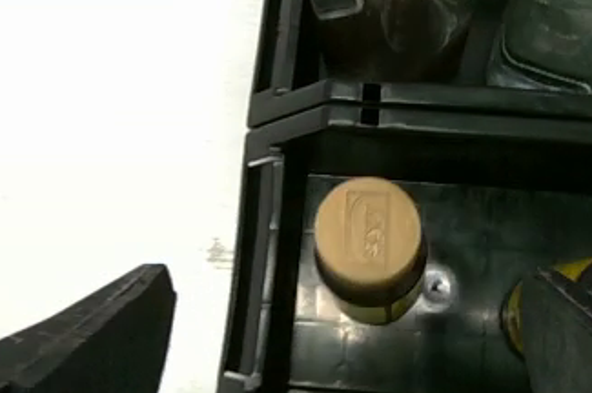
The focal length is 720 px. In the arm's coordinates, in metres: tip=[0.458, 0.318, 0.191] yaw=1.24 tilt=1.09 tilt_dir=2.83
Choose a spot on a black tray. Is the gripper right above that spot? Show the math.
Black tray: pixel (516, 193)
Spot straight below the gripper: (349, 294)
Gap right in the image ≈ 0.071 m
Gap up in the image ≈ 0.057 m
Image right, in the arm's axes = (cos(yaw), sin(yaw)) = (cos(1.24), sin(1.24)) = (0.325, 0.946)
Image up, in the arm's axes = (-sin(yaw), cos(yaw)) = (-0.946, 0.325)
Move = gap right × image right + gap up × image up = 0.071 × (0.325, 0.946) + 0.057 × (-0.946, 0.325) = (-0.031, 0.086) m
Target = tip + move = (0.458, 0.318) + (-0.031, 0.086) = (0.427, 0.404) m
Distance to move = √((-0.031)² + 0.086²) = 0.091 m
Lined up (within 0.02 m)? 0.091 ≥ 0.02, so no
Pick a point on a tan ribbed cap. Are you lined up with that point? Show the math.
Tan ribbed cap: pixel (367, 221)
Spot straight below the gripper: (349, 294)
Gap right in the image ≈ 0.005 m
Gap up in the image ≈ 0.017 m
Image right, in the arm's axes = (cos(yaw), sin(yaw)) = (cos(1.24), sin(1.24)) = (0.325, 0.946)
Image up, in the arm's axes = (-sin(yaw), cos(yaw)) = (-0.946, 0.325)
Move = gap right × image right + gap up × image up = 0.005 × (0.325, 0.946) + 0.017 × (-0.946, 0.325) = (-0.014, 0.010) m
Target = tip + move = (0.458, 0.318) + (-0.014, 0.010) = (0.444, 0.328) m
Distance to move = √((-0.014)² + 0.010²) = 0.017 m
Lined up (within 0.02 m)? 0.017 < 0.02, so yes
